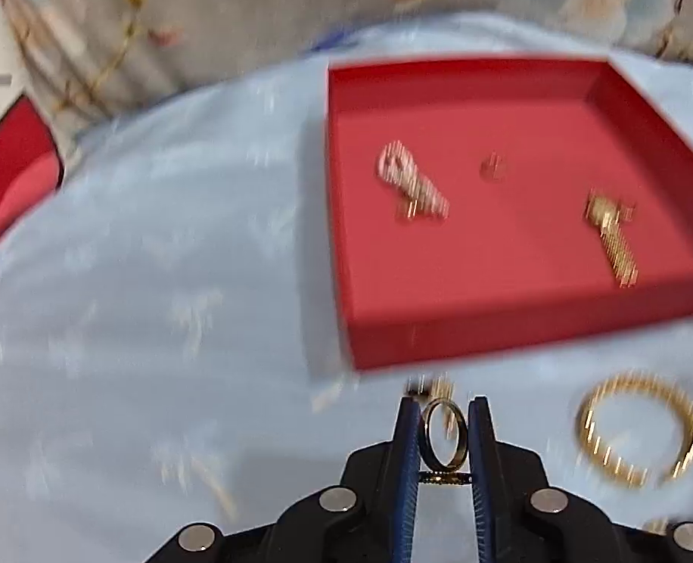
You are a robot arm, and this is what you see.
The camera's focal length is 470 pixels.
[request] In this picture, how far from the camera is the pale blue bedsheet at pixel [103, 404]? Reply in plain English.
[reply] The pale blue bedsheet at pixel [103, 404] sits about 0.223 meters away.
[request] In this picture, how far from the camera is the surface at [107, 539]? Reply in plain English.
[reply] The surface at [107, 539] sits about 0.168 meters away.
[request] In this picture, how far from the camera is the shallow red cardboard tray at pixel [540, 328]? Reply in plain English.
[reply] The shallow red cardboard tray at pixel [540, 328] sits about 0.199 meters away.
